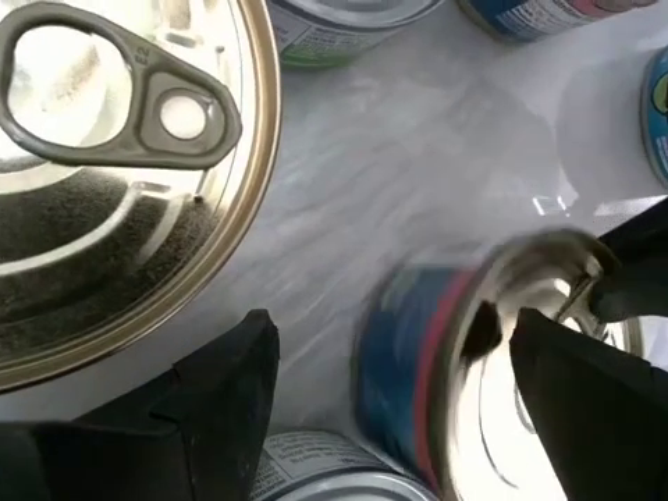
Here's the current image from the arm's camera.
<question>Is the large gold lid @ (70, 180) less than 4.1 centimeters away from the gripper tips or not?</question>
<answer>no</answer>
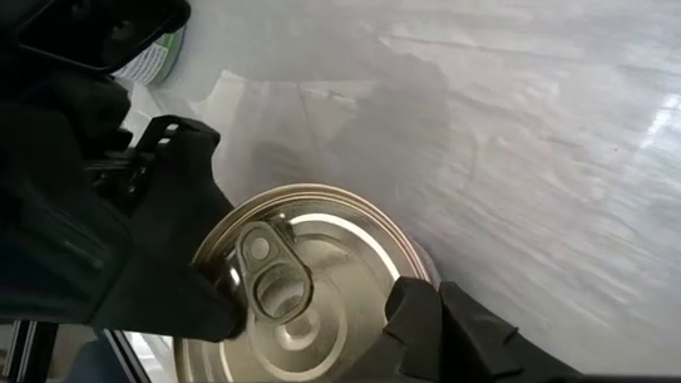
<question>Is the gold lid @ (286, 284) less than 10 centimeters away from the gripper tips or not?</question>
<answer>yes</answer>
